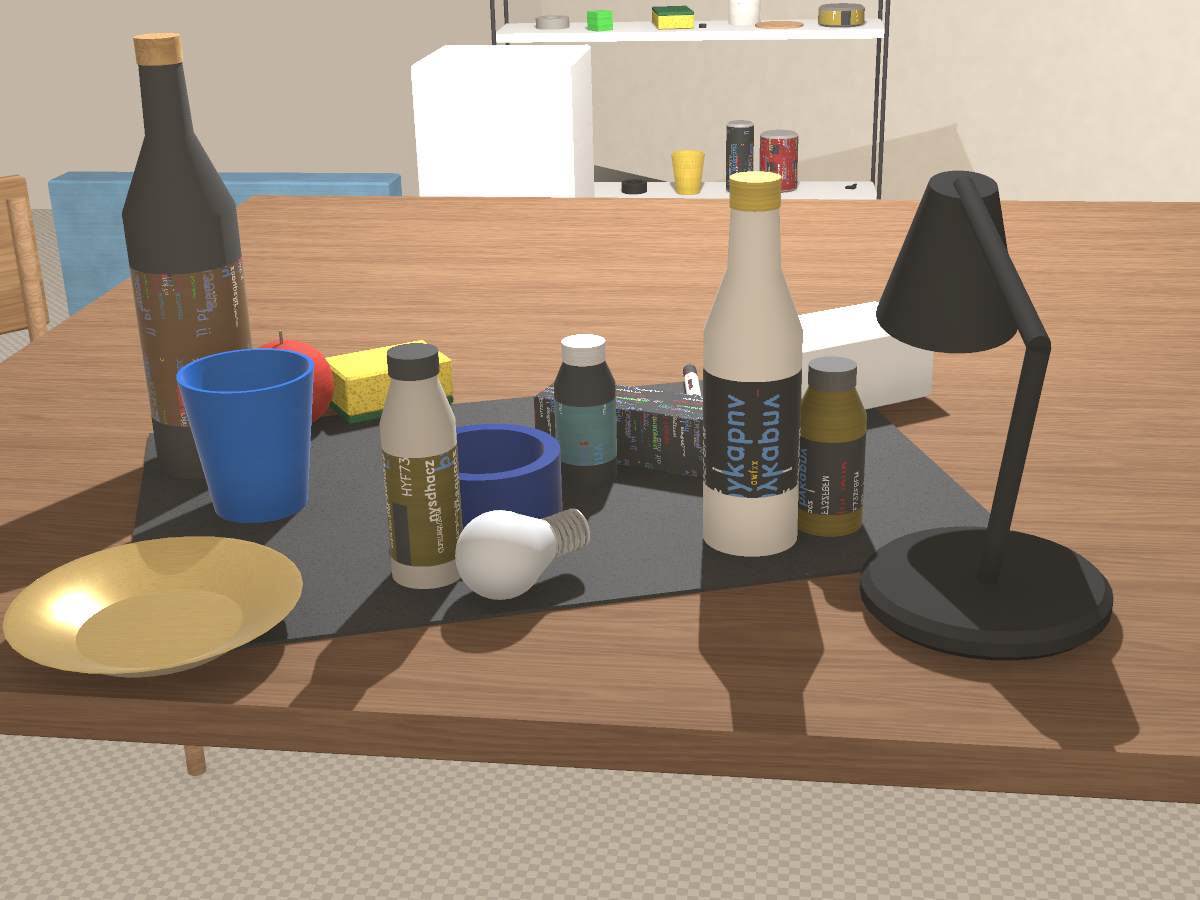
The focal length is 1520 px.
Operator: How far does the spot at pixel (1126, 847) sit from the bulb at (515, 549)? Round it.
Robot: 152 cm
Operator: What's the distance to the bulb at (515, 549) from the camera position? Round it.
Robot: 87 cm
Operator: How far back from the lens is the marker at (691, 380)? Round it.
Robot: 121 cm
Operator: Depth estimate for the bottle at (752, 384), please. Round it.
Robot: 90 cm
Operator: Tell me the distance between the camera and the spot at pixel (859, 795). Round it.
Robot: 221 cm
